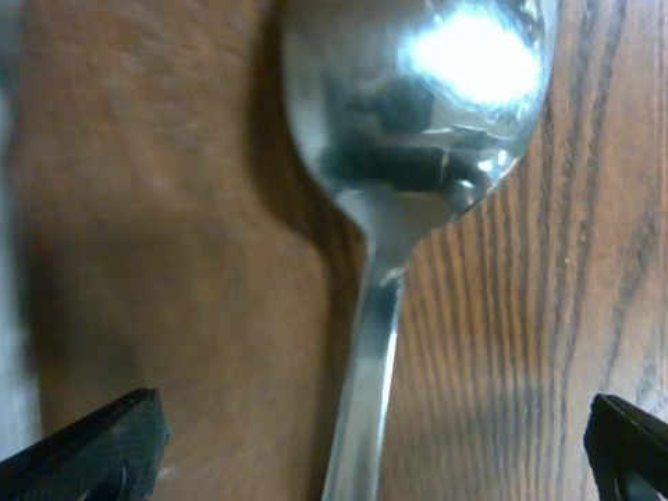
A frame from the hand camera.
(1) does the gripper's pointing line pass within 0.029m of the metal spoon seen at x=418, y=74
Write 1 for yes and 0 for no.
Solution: 0
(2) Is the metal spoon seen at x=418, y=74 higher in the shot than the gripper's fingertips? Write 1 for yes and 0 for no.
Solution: 1
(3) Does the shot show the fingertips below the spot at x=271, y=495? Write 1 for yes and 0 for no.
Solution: 0
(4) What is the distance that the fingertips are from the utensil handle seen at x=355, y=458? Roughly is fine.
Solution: 2cm
